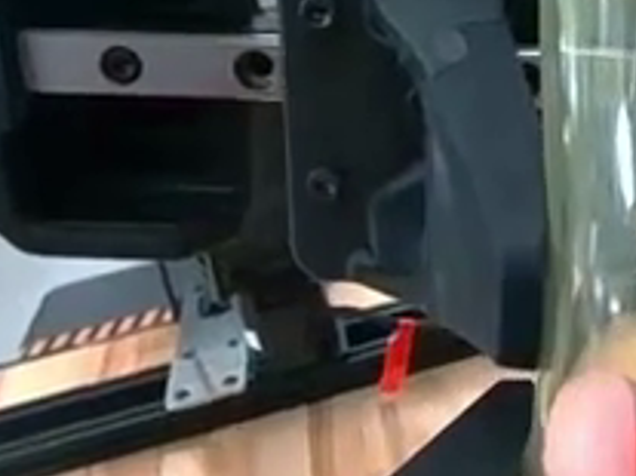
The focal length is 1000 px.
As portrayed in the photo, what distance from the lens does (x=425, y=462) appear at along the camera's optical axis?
84mm

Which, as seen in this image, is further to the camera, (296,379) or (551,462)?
(296,379)

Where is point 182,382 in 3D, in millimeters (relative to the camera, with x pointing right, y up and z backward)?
(-81, -92, -662)

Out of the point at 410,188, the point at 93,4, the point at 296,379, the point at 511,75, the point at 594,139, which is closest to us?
the point at 594,139

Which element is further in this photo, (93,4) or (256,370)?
(256,370)

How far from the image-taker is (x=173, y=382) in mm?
663

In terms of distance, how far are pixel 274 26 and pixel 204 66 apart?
12mm

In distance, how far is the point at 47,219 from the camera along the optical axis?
17.0 centimetres

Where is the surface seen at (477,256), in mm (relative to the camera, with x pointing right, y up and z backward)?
(14, -2, -86)

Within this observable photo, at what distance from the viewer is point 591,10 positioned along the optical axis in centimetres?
7.8

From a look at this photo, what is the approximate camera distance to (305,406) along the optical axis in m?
0.632

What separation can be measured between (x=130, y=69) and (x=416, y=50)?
63 millimetres

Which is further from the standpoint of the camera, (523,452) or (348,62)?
(348,62)

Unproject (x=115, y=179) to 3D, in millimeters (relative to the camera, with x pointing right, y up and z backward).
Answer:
(-32, 9, -173)

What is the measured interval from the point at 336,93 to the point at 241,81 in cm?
2.4

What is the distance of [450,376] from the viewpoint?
618 mm

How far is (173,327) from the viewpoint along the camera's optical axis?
2.530 feet

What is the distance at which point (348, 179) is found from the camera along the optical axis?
0.471ft

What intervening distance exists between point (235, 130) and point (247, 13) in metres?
0.020

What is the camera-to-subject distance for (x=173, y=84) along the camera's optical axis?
6.28 inches

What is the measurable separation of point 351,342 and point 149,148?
49.7cm

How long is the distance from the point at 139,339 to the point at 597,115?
2.346ft

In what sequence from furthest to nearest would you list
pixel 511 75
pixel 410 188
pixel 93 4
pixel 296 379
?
pixel 296 379 → pixel 93 4 → pixel 410 188 → pixel 511 75
